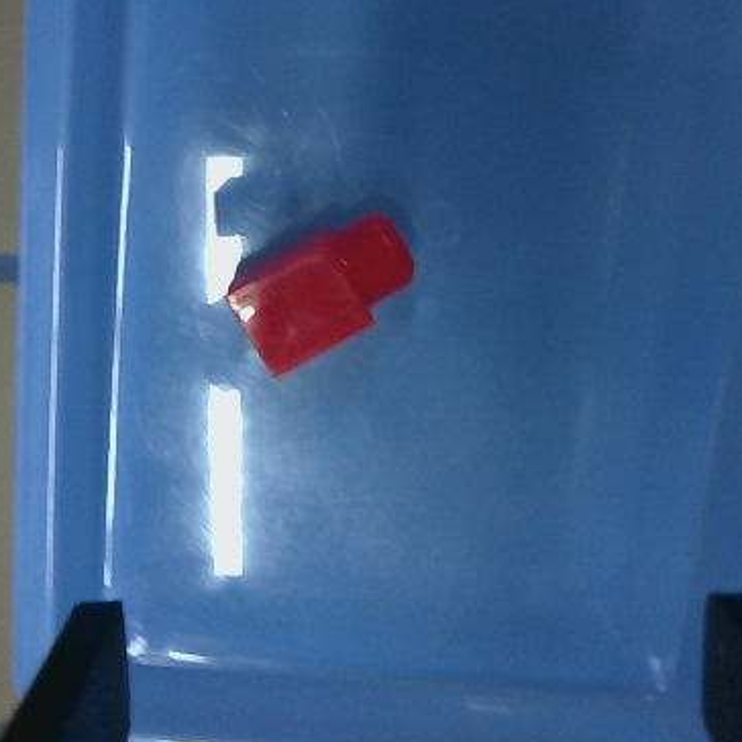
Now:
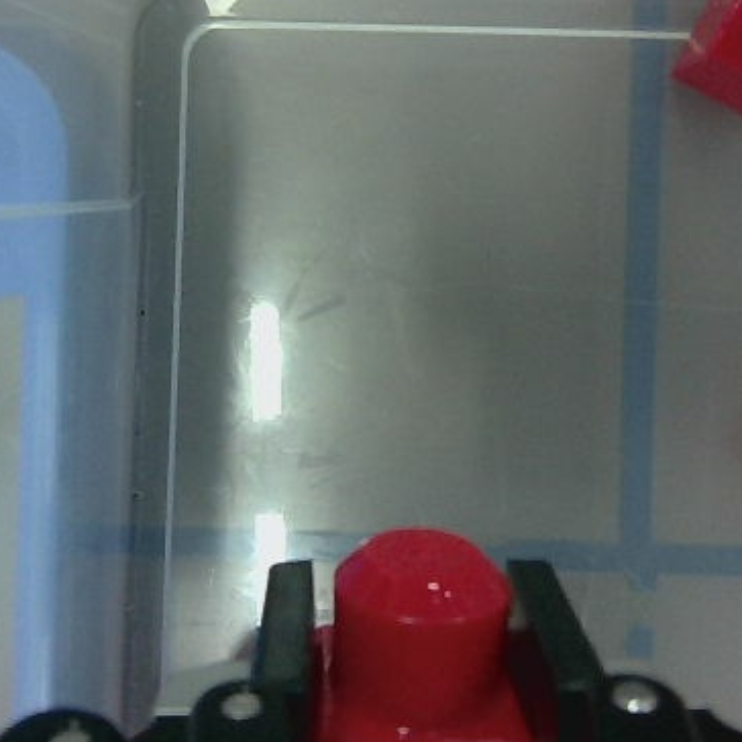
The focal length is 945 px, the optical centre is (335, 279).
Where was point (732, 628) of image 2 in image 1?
out of view
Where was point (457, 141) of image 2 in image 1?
out of view
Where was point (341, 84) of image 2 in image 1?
out of view
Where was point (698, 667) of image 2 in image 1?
out of view
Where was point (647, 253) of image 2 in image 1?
out of view
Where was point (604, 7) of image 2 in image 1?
out of view
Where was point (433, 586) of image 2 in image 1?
on the gripper
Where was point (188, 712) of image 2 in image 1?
on the gripper
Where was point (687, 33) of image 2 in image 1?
out of view
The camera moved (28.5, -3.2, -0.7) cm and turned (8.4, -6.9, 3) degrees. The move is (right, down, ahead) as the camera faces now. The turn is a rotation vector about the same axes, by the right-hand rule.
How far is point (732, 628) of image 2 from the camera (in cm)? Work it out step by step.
In image 1: out of view, so can't triangulate
Depth by eye ≈ 29.3 cm
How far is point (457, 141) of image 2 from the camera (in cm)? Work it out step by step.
In image 1: out of view, so can't triangulate
Depth by eye ≈ 29.0 cm
